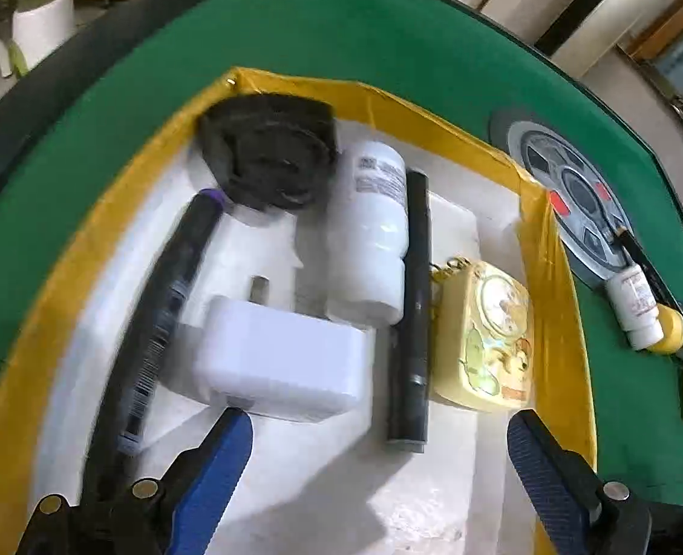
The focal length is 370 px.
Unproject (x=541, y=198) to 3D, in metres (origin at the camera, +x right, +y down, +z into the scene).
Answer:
(0.112, -0.047, 0.186)

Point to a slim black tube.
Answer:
[413,305]

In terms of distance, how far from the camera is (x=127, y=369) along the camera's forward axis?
10.0 cm

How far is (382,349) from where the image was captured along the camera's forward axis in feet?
0.49

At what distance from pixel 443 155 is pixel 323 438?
0.15m

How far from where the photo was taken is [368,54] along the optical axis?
0.28 meters

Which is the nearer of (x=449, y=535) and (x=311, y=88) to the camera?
(x=449, y=535)

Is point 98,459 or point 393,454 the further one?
point 393,454

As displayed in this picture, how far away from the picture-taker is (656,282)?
0.26m

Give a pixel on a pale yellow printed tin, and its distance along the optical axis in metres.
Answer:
(486,338), 0.144 metres

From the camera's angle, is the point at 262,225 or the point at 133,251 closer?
the point at 133,251

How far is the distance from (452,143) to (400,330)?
0.337ft

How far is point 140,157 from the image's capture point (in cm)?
12.7

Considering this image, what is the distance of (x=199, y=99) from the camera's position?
0.15 metres

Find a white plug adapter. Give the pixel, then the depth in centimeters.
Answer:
(283, 362), 9.9 centimeters

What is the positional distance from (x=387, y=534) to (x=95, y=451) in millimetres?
107

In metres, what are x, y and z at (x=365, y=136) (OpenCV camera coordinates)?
(0.011, -0.072, 0.181)

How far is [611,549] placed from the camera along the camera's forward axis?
0.132ft

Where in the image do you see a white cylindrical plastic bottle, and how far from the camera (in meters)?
(371, 232), 0.142 meters

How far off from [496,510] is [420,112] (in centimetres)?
19.4

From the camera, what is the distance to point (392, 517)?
119 millimetres
